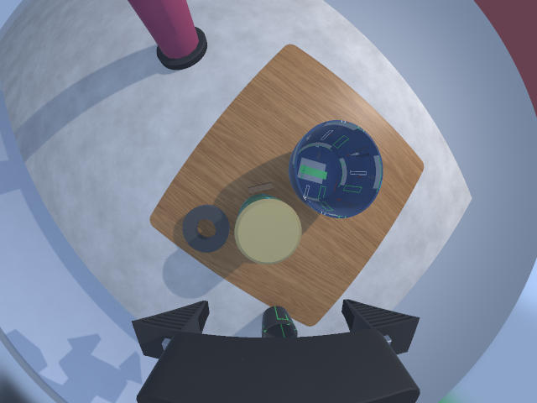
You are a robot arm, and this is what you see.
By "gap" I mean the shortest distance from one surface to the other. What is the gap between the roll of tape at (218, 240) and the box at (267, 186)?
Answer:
Approximately 5.0 cm
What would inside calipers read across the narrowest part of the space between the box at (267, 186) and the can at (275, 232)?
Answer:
Approximately 0.5 cm
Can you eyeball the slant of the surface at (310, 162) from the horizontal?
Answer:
Approximately 0 deg
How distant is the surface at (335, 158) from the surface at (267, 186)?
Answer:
Approximately 13.0 cm
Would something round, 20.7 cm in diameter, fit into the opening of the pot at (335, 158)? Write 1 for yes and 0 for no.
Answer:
0
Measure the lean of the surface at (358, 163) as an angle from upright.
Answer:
Approximately 9 deg
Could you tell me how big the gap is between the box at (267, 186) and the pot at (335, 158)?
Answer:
Approximately 2.3 cm
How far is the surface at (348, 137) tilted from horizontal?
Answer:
Approximately 85 deg
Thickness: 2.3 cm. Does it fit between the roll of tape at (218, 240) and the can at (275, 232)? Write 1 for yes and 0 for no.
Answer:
0
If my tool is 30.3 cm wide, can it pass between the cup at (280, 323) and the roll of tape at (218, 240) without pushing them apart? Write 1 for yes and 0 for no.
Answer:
0
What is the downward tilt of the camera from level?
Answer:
Approximately 83 deg
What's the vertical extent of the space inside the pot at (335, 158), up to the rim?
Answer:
Approximately 9.2 cm
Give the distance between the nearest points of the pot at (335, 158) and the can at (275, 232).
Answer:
Approximately 1.8 cm
